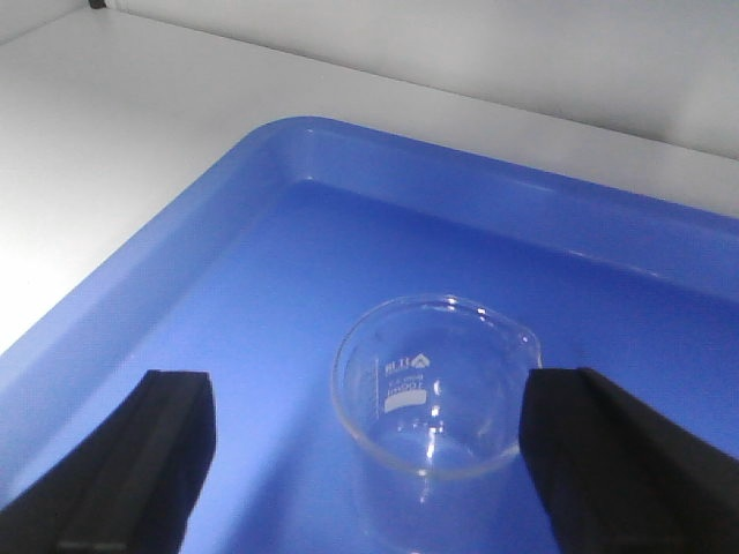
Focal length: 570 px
Q1. How much more depth does the point at (204, 149) have than the point at (196, 201), in cm? Digits only.
A1. 8.1

Q2. The blue tray at (230, 266) — depth, in cm? Digits only.
A2. 28.8

Q3. What's the 3D distance the point at (196, 201) to the point at (329, 440), in cm? Digits only.
A3. 12.8

Q4. Let me check the distance from the point at (121, 389) to the point at (233, 248). Give it in cm. Digits only.
A4. 8.6

Q5. Work out whether the point at (321, 169) or the point at (419, 369) is the more distant one.
A5. point at (321, 169)

Q6. i need the depth for the point at (121, 389)
Give it in cm. Digits only.
A6. 24.0

Q7. Which of the point at (329, 440) and the point at (233, 248) is at the greater distance from the camera?
A7. point at (233, 248)

